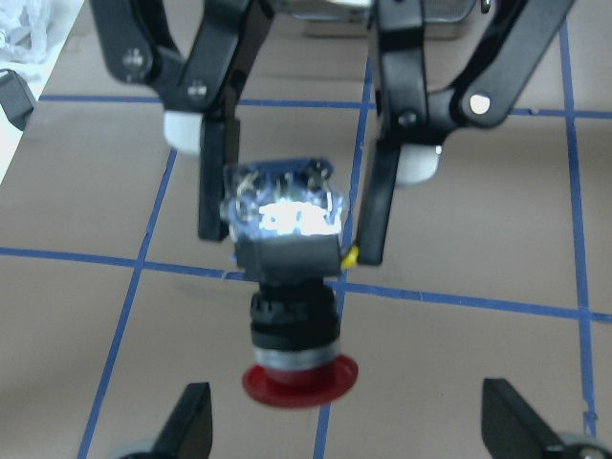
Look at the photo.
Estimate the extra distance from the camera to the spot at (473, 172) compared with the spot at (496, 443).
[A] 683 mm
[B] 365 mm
[B] 365 mm
